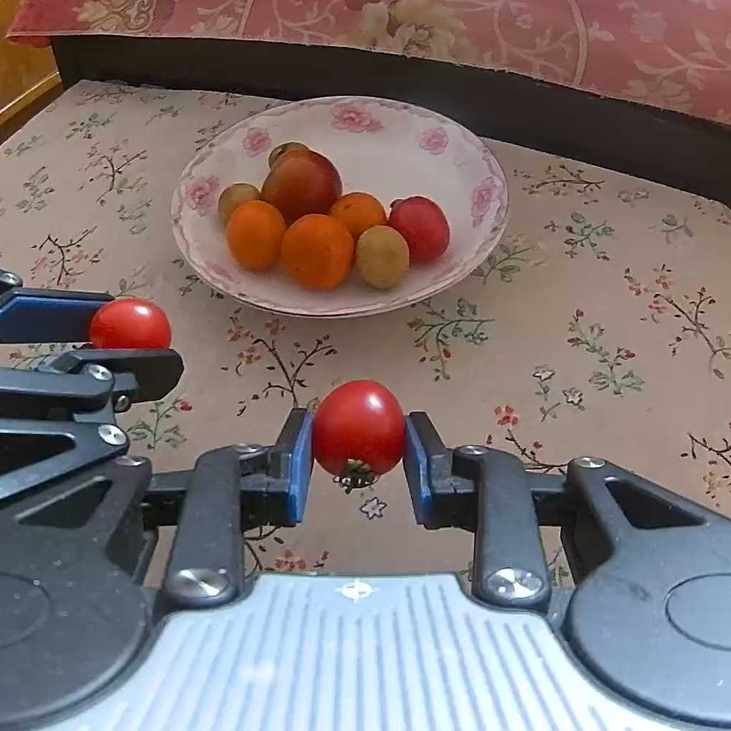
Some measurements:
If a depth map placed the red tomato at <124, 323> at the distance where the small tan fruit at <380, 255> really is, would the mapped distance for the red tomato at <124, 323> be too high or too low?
too high
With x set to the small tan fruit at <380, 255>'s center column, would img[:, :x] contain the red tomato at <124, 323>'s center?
yes
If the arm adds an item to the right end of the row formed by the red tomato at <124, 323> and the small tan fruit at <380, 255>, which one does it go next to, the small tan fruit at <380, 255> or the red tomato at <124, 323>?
the small tan fruit
